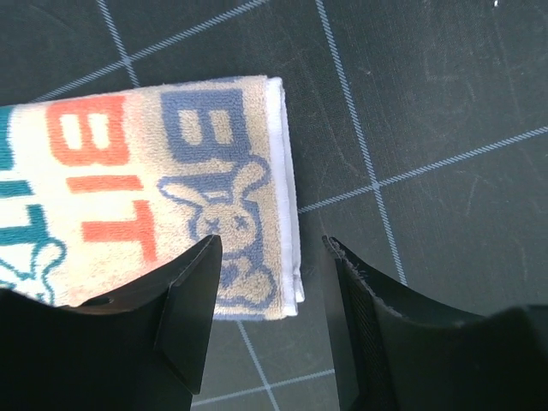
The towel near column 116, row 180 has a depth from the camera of 169 millimetres.
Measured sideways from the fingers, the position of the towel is 78 millimetres left.
